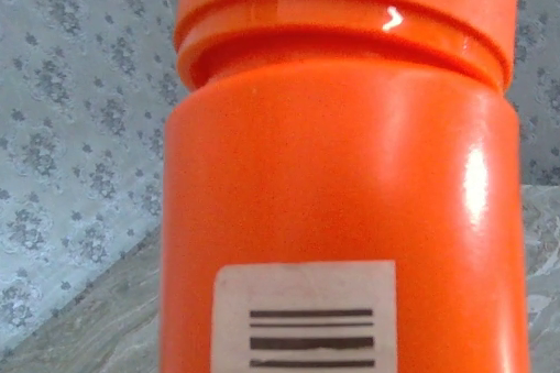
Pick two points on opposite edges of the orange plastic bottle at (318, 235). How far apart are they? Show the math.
Real span ≈ 4.5 cm
Endpoints: (163, 235), (522, 235)
Apparent span = 522 − 163 = 359 px
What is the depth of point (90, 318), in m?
0.49
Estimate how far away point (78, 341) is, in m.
0.46
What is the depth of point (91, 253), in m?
0.56
